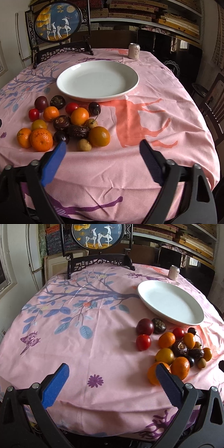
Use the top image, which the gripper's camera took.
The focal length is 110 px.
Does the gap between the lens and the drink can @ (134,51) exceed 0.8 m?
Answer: No
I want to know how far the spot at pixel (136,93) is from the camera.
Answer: 0.300 m
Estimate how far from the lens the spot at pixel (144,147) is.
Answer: 0.098 m
